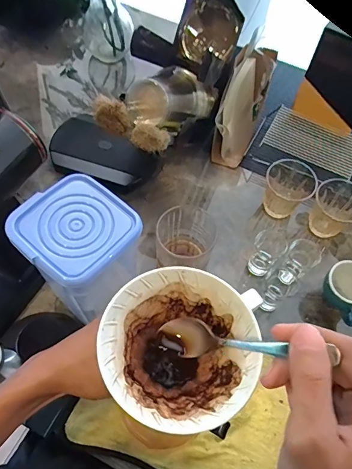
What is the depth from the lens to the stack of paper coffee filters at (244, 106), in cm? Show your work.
Edge pixels: (262, 25), (217, 164)
Physical size across the line of sight ≈ 24.0 cm
Size in pixels = √((262 − 217)² + (164 − 25)²) = 146 px
Focal length ≈ 380 px
Depth = focal length × physical size / size in pixels = 380 × 24.0 / 146 = 62.5 cm
